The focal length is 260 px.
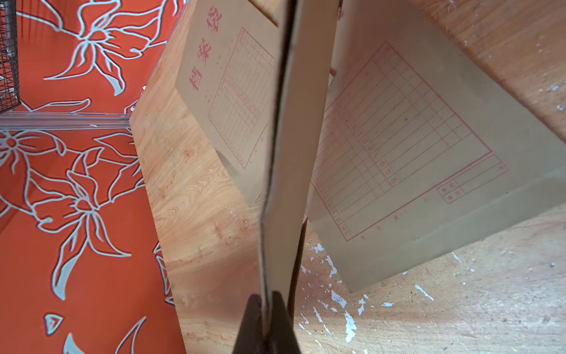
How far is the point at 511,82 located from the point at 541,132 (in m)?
0.041

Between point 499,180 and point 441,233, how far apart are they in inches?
2.54

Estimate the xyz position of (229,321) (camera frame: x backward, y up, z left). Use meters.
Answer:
(-0.533, -0.274, 0.111)

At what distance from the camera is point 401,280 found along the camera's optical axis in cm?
29.5

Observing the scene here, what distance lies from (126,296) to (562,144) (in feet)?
2.824

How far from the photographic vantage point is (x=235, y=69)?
420 millimetres

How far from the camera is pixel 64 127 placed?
0.702m

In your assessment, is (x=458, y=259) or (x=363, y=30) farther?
(x=363, y=30)

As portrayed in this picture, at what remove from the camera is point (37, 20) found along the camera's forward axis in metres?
0.436

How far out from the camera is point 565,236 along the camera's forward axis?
210mm

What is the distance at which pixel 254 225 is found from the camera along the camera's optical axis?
44.6cm

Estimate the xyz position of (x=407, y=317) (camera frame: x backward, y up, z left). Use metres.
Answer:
(-0.297, -0.141, -0.133)

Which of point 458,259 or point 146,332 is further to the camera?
point 146,332

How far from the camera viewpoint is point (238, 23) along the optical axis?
1.320ft

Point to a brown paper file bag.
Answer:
(297, 127)

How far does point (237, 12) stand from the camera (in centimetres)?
39.9

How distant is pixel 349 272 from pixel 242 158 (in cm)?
23.3
